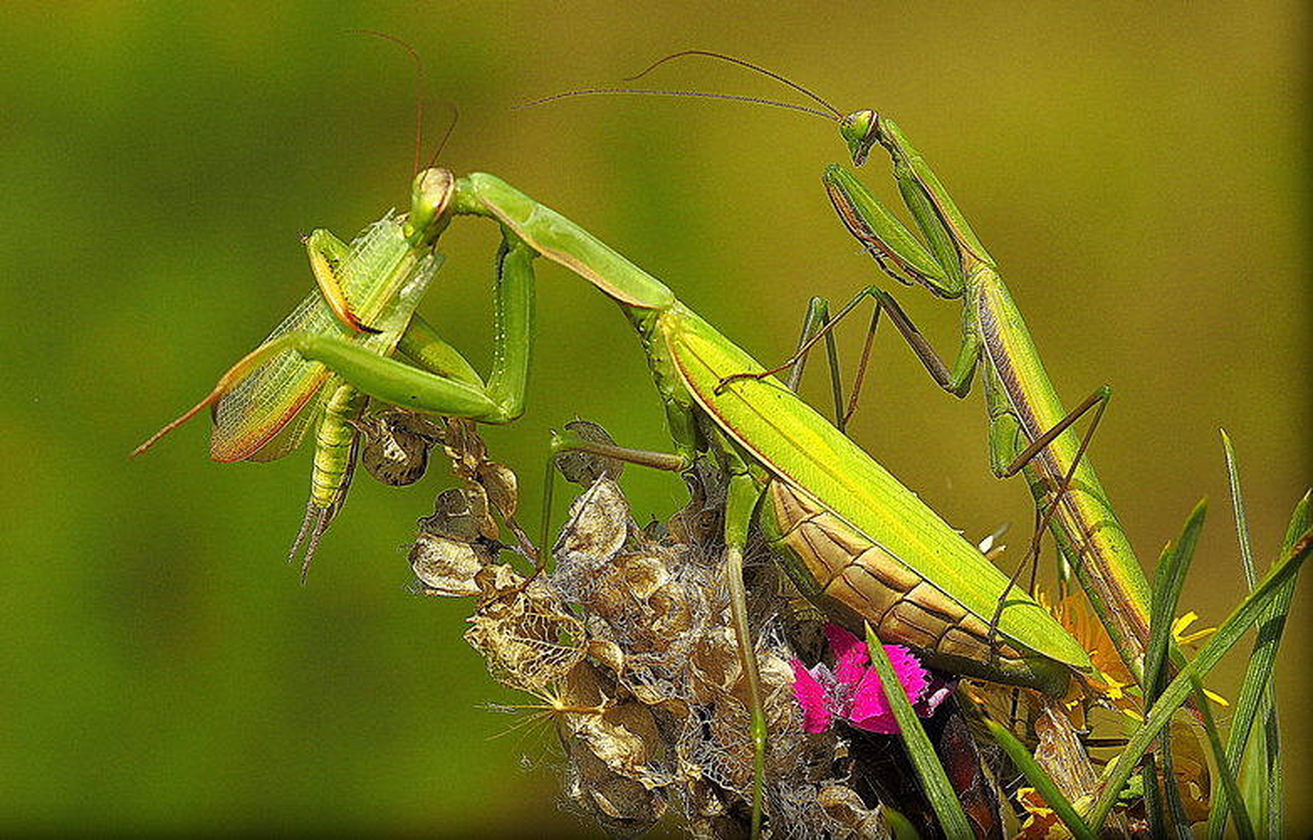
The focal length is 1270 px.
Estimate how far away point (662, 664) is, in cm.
7.6
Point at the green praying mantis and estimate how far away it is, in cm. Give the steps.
Location: (706, 410)
Endpoints: (316, 249), (1088, 666)
Apparent size = √((1088 - 316)² + (666 - 249)²) = 877 px
Real size ≈ 6.4 cm
Distance from the camera = focal length · real size / apparent size = 1270 · 6.4 / 877 = 9.3 cm
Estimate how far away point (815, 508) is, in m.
0.094
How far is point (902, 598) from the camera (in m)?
0.091
